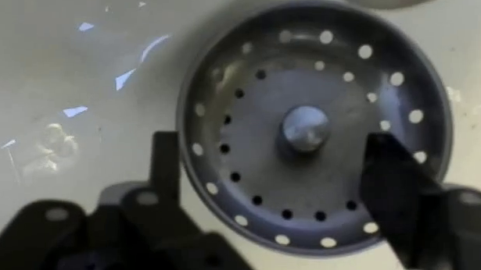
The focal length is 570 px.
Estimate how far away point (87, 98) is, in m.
0.185
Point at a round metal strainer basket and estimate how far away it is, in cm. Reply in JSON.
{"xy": [313, 79], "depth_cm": 19.4}
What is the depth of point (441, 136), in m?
0.189
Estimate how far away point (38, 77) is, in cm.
17.6
